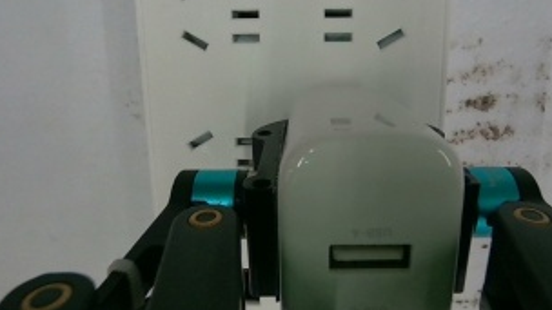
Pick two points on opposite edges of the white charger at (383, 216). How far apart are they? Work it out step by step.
Real size ~ 3.0 cm
Opposite edges: (278, 216), (462, 216)
Size in the image = 462 - 278 = 184 px
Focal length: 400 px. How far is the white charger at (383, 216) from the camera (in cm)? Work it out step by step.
Depth = focal length * real size / size in the image = 400 * 3.0 / 184 = 6.5 cm
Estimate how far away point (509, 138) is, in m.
0.141
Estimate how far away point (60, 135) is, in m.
0.144
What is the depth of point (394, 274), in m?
0.066
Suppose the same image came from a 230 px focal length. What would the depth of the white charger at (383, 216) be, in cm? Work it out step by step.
Depth = focal length * real size / size in the image = 230 * 3.0 / 184 = 3.8 cm
